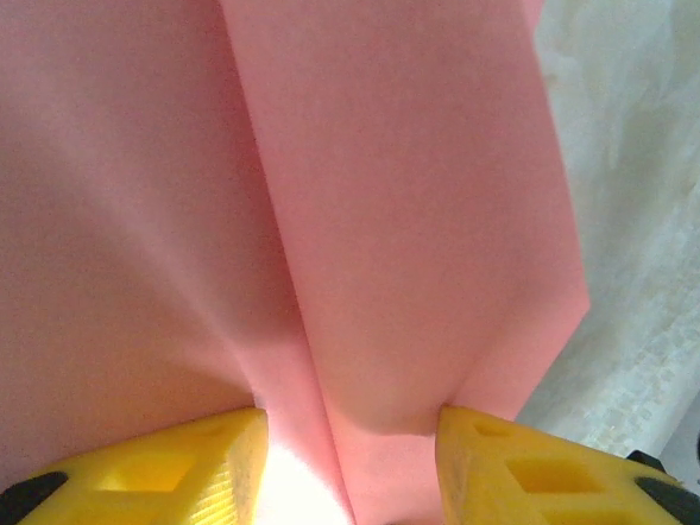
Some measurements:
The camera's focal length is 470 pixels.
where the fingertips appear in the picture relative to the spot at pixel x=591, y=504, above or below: above
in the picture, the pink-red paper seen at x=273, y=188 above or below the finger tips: above
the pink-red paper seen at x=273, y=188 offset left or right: left: 1.1 centimetres
